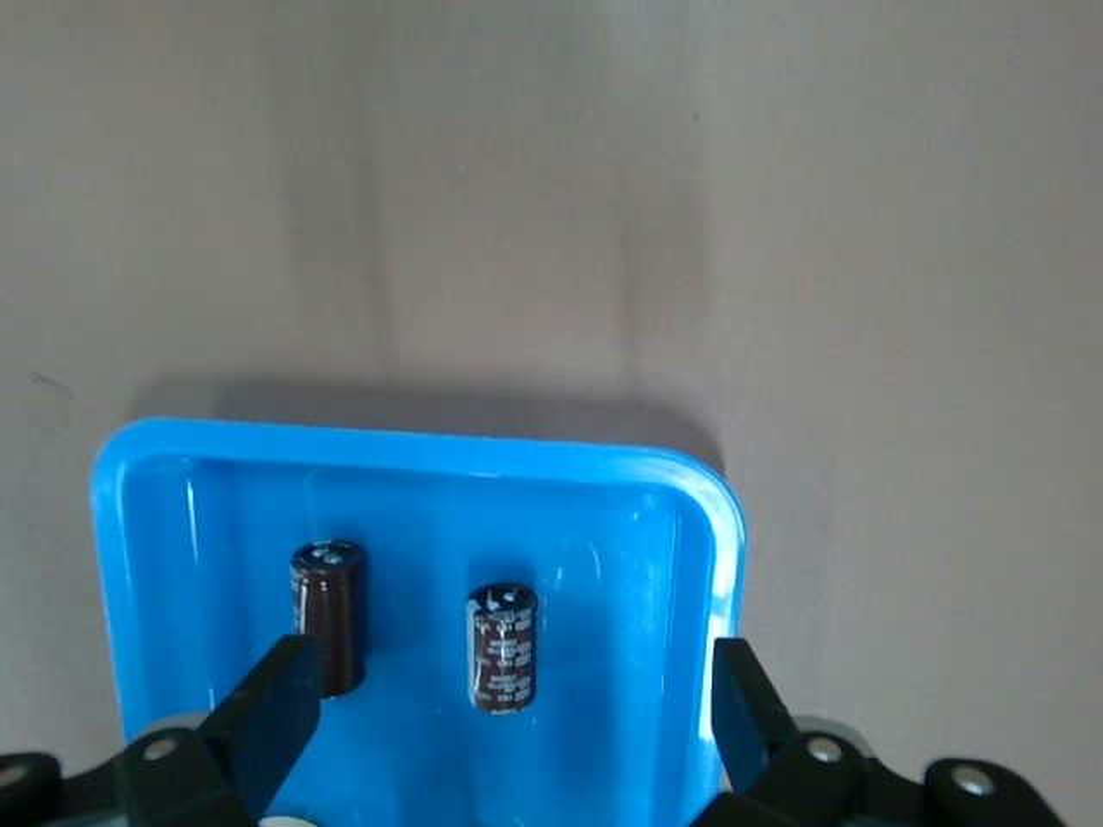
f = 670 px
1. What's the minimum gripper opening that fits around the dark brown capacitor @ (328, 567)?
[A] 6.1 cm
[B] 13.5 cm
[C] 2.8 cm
C
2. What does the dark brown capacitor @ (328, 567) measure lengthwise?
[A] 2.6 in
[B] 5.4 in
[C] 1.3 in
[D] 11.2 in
A
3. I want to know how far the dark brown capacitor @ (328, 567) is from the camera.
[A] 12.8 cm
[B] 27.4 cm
B
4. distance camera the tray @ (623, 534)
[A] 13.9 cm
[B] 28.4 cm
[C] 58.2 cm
B
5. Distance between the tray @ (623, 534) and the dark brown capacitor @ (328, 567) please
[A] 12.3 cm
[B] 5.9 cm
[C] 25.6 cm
A
